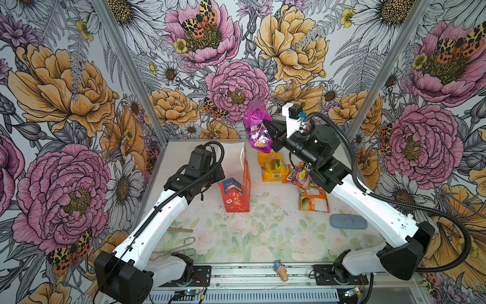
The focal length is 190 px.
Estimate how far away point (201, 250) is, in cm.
81.9
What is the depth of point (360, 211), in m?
0.473
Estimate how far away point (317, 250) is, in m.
0.822
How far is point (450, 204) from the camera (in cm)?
64.8
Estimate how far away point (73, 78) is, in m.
0.618
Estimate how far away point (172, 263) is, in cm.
60.2
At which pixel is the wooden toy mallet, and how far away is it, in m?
(170, 229), 0.871 m
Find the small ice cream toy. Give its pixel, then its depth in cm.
(281, 270), 74.2 cm
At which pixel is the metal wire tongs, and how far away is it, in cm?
(170, 251), 81.4 cm
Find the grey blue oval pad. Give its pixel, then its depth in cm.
(334, 219), 89.6 cm
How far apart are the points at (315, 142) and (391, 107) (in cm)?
69.1
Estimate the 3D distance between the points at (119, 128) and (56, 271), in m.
0.542
